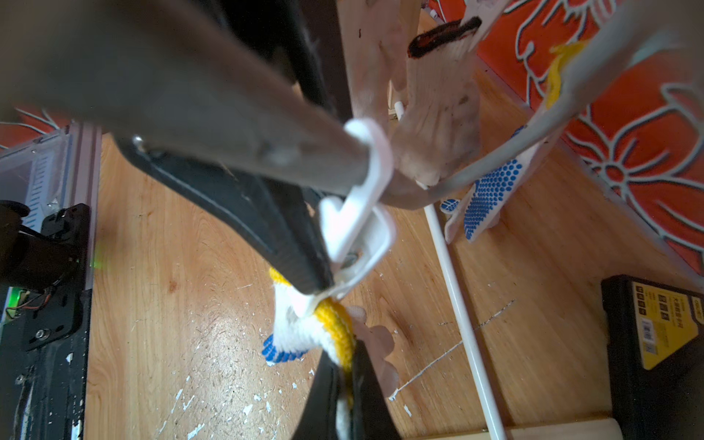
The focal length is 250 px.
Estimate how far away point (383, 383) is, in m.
0.106
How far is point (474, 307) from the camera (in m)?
0.293
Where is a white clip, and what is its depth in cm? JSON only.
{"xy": [358, 228], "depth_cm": 6.6}
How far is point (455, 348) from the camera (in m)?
0.278
